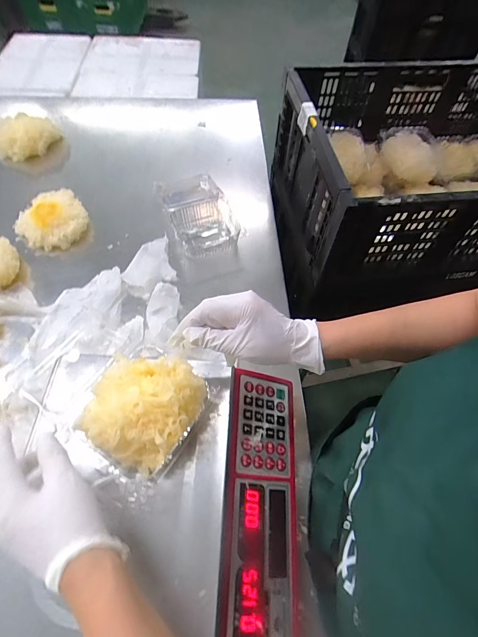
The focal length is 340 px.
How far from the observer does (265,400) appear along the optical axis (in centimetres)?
46.2

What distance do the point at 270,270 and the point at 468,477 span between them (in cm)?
52.2

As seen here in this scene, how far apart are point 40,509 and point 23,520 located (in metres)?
0.011

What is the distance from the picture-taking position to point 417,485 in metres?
0.202

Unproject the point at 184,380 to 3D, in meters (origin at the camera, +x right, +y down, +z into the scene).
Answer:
(-0.057, 0.064, 0.363)

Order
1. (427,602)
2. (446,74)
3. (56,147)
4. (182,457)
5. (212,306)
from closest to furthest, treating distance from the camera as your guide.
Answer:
1. (427,602)
2. (212,306)
3. (182,457)
4. (446,74)
5. (56,147)

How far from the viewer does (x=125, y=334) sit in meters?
0.574

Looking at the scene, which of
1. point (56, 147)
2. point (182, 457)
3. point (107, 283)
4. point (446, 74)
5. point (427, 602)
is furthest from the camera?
point (56, 147)

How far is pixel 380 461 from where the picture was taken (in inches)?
9.58

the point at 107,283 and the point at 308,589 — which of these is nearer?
the point at 308,589

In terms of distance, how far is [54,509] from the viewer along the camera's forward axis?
0.262 meters

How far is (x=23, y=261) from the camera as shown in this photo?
0.684 metres

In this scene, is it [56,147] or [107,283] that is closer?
[107,283]

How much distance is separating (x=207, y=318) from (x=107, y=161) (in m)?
0.857

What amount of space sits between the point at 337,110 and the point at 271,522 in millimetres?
808

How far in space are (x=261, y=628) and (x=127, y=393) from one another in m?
0.271

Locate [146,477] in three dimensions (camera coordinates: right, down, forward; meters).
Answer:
(-0.095, 0.164, 0.365)

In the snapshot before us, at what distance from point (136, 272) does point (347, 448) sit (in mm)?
459

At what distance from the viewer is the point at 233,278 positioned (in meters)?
0.651

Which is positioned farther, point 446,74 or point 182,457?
point 446,74

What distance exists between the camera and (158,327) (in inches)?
21.94

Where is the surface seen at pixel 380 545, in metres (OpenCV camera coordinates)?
(0.086, 0.137, 0.210)

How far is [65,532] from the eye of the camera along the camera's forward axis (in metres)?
0.253
